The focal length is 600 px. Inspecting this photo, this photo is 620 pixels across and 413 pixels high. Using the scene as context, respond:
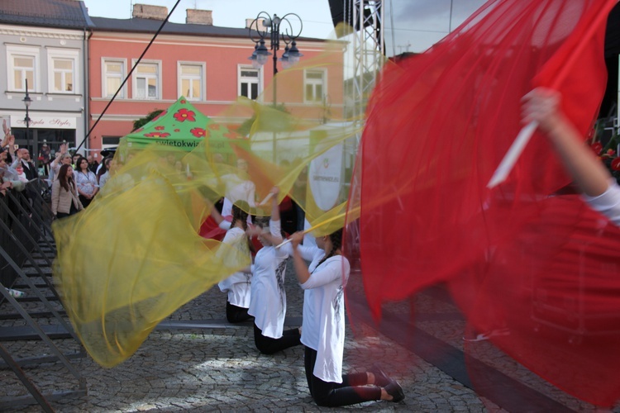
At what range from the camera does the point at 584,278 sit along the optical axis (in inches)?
71.2

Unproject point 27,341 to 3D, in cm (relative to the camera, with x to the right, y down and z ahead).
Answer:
(-288, 138, 614)

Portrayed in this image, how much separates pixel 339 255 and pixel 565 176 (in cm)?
261

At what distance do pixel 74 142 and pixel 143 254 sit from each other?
30.7m

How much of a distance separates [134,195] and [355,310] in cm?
213

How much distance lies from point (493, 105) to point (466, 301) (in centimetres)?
63

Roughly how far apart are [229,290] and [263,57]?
9.01 metres

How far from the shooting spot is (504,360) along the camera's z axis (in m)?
1.97

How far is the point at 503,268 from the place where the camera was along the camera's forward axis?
1.83 m

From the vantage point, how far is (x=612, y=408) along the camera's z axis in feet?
6.16

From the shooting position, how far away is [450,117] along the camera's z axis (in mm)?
2020

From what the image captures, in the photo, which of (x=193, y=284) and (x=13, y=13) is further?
(x=13, y=13)

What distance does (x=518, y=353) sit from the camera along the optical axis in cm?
190

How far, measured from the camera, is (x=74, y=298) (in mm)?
4125

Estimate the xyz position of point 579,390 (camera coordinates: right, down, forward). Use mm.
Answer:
(832, 567, 1855)

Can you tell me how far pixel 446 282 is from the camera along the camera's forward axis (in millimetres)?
1960

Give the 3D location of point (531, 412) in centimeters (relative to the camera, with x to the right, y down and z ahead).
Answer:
(79, 74, 215)

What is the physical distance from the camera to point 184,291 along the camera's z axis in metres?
3.76

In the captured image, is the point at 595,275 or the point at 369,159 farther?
the point at 369,159

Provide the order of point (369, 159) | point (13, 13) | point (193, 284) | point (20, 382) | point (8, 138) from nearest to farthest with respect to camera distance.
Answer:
1. point (369, 159)
2. point (193, 284)
3. point (20, 382)
4. point (8, 138)
5. point (13, 13)

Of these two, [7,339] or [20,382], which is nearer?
[20,382]

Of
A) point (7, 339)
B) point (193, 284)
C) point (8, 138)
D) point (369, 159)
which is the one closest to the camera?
point (369, 159)

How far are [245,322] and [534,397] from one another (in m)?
5.20
